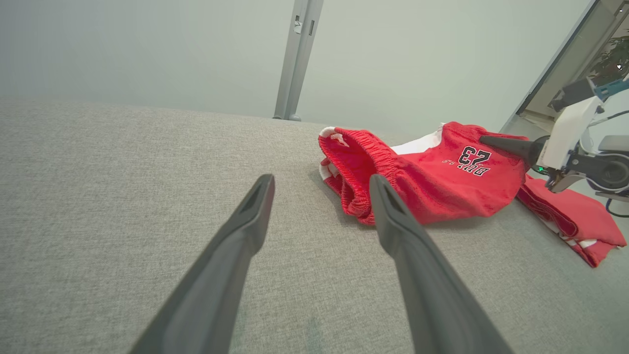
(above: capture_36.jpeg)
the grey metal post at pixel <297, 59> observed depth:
64.4 centimetres
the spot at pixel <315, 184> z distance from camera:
26.6 centimetres
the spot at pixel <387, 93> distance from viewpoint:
78.6 centimetres
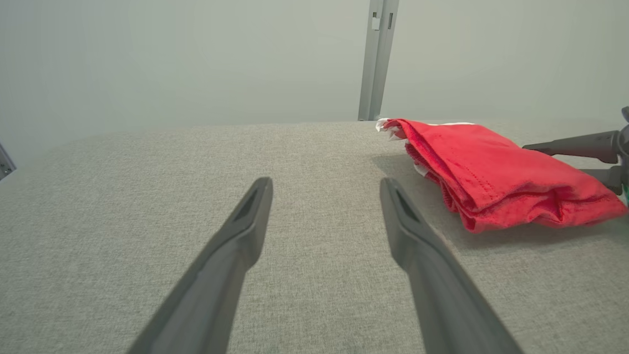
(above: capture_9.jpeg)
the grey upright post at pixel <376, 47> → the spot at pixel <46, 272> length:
70.1 centimetres
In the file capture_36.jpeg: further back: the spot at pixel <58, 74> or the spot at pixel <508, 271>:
the spot at pixel <58, 74>
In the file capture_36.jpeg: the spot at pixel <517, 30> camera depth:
77.1 centimetres
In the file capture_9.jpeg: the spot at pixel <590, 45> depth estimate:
69.1 centimetres
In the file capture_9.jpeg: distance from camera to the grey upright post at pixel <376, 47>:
65.7 centimetres
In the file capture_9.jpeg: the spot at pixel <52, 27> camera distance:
55.8 centimetres
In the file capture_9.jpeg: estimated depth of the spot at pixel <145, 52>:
60.8 centimetres
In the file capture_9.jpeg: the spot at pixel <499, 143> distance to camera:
24.7 centimetres
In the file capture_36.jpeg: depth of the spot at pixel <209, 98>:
62.4 centimetres
